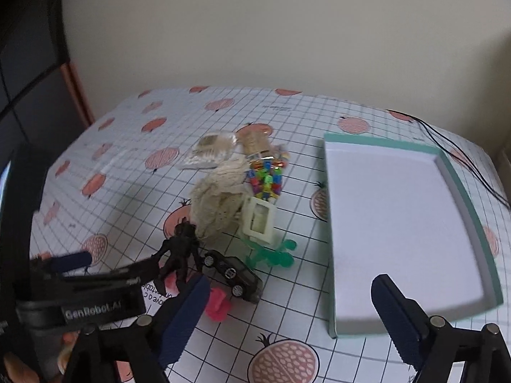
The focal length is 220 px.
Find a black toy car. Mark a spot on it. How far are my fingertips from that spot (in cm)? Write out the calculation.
Where the fingertips would meet: at (290, 274), depth ≈ 12.9 cm
Black toy car: at (245, 285), depth ≈ 19.4 cm
Forward = object depth − fingertip depth = 19.4 − 12.9 = 6.5 cm
Right of the fingertips ≈ -4.0 cm
Down from the fingertips ≈ 3.0 cm
Total distance = √(forward² + right² + down²) = √(6.5² + (-4.0)² + 3.0²) = 8.2 cm
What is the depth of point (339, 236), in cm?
25.9
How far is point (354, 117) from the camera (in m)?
0.436
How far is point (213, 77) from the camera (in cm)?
57.4
